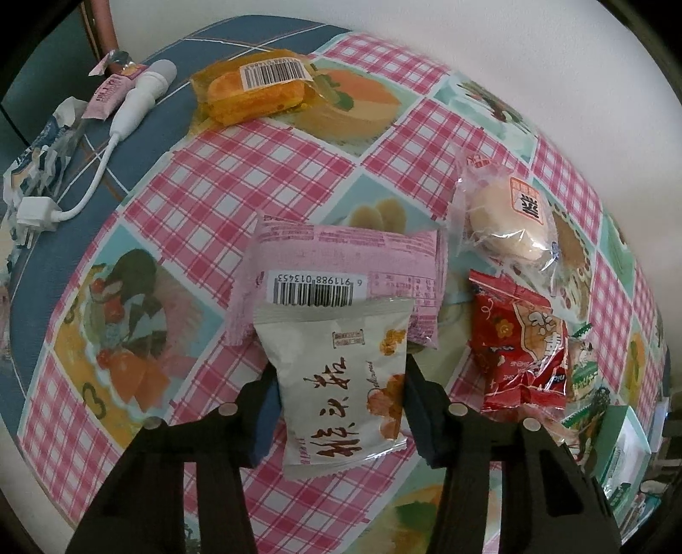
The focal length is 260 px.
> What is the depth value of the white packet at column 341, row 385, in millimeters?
98 millimeters
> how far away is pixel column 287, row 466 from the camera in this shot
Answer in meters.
0.10 meters
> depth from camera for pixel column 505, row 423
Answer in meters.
0.07 meters
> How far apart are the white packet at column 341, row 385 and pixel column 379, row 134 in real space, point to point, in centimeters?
17 centimeters
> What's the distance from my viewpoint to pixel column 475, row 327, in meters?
0.14 meters
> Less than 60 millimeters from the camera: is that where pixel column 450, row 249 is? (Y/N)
N
